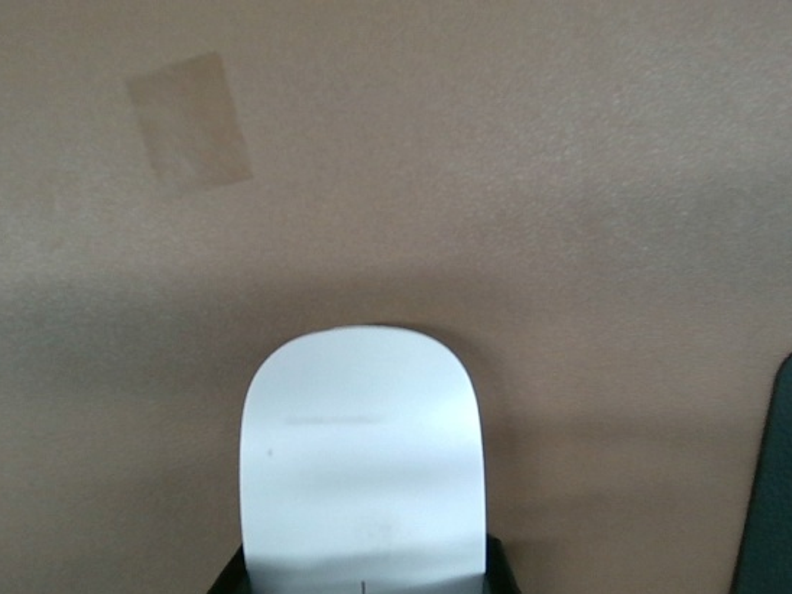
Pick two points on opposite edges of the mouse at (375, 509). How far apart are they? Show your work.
Real size ≈ 5.9 cm
Opposite edges: (240, 509), (484, 509)
Apparent size = 484 - 240 = 244 px
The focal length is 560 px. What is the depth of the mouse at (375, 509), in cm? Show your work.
Distance from the camera = focal length * real size / apparent size = 560 * 5.9 / 244 = 13.5 cm
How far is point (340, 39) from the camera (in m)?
0.13
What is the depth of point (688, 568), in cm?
15.4
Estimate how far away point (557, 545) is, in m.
0.15
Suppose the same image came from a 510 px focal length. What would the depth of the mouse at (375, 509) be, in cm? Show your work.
Distance from the camera = focal length * real size / apparent size = 510 * 5.9 / 244 = 12.3 cm
